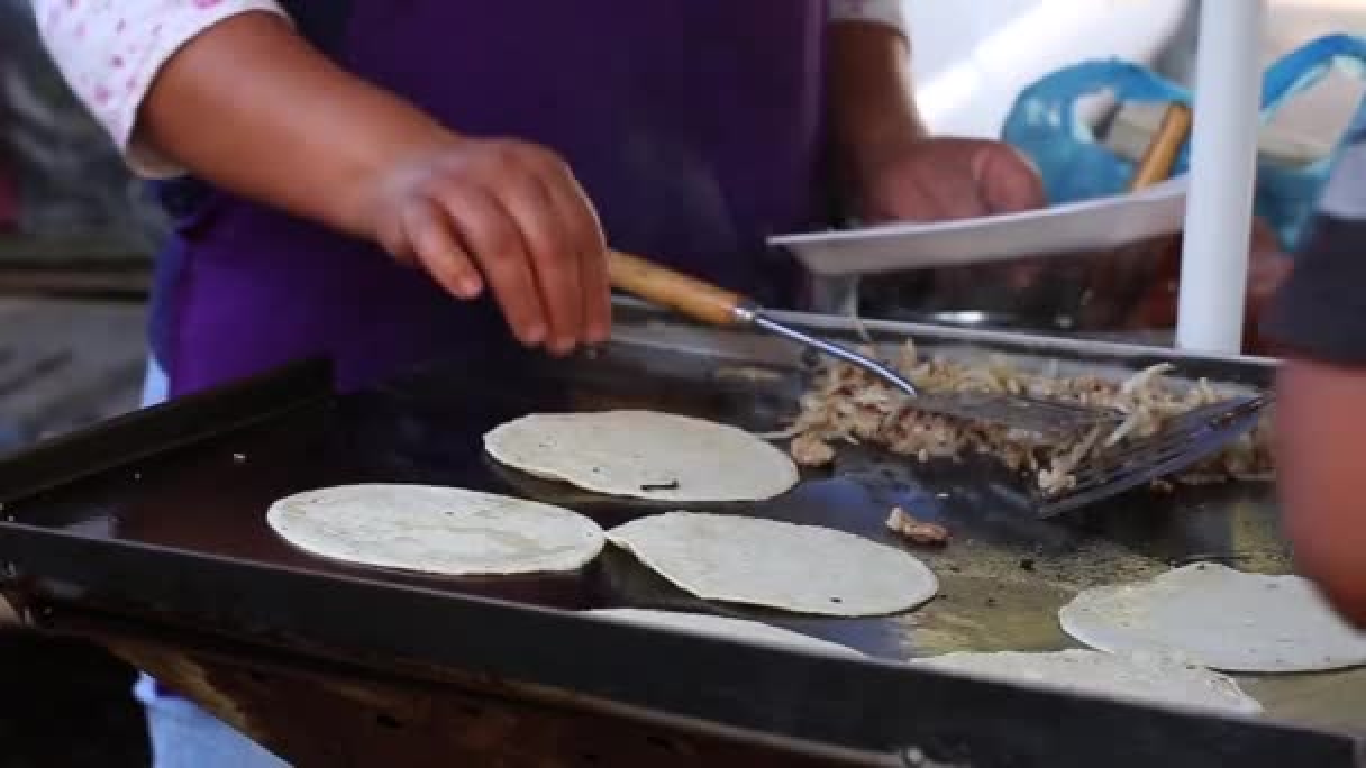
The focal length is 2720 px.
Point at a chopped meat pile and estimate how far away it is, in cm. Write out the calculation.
Pixel: (1016, 450)
Edges: (805, 409), (1263, 432)
Span in the image = sqrt((1263 - 805)^2 + (432 - 409)^2) = 459 px
Actual span: about 22.7 cm
Depth = focal length * actual span / span in the image = 2720 * 22.7 / 459 = 134.5 cm
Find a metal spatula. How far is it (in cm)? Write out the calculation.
Pixel: (751, 315)
Edges: (607, 266), (1115, 423)
Span in the image = sqrt((1115 - 607)^2 + (423 - 266)^2) = 532 px
Actual span: about 26.9 cm
Depth = focal length * actual span / span in the image = 2720 * 26.9 / 532 = 137.5 cm
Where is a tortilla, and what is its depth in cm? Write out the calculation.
Pixel: (1102, 677)
Edges: (913, 663), (1259, 704)
Span in the image = sqrt((1259 - 913)^2 + (704 - 663)^2) = 348 px
Actual span: about 13.6 cm
Depth = focal length * actual span / span in the image = 2720 * 13.6 / 348 = 106.3 cm
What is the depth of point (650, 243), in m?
1.518
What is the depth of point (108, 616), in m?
1.075
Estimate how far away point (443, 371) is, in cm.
141.9
